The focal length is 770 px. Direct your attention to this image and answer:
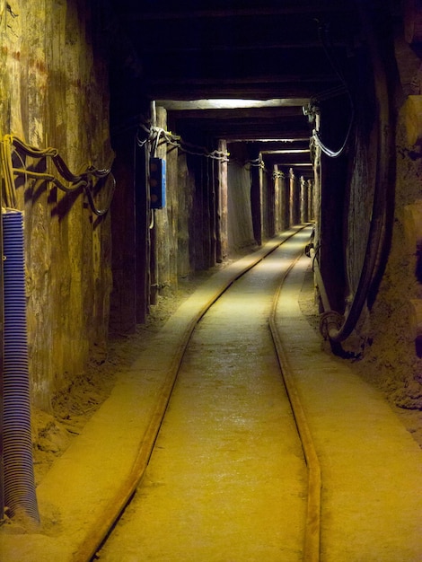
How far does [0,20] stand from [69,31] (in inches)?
82.3

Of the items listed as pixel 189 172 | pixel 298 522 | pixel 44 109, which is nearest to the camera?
pixel 298 522

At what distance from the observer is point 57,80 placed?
252 inches

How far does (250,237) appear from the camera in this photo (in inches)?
1095

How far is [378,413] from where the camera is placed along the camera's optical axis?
670 centimetres

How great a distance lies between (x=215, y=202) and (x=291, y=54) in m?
9.44

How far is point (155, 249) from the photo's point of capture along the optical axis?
12.9 meters

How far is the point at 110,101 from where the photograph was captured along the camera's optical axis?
10672 millimetres

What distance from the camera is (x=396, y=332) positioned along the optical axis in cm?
731

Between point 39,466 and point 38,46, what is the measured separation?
10.2 feet

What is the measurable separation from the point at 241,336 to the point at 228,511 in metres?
6.24

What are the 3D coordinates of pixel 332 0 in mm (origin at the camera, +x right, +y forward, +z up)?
(1349, 8547, 3111)

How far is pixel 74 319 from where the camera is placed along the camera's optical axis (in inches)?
278

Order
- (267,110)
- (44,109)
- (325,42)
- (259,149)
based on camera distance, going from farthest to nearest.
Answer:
(259,149) > (267,110) > (325,42) > (44,109)

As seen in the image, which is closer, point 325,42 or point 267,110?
point 325,42

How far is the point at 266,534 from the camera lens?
4.24 meters

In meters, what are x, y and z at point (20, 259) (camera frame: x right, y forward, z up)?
(-1.08, 4.38, 0.12)

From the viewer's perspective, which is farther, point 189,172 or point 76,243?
point 189,172

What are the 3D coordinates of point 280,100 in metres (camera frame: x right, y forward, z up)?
(1.19, 13.23, 3.09)

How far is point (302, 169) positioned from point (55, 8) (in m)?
37.7

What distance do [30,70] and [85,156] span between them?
6.04 ft

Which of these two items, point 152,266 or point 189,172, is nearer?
point 152,266

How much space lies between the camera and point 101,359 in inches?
317
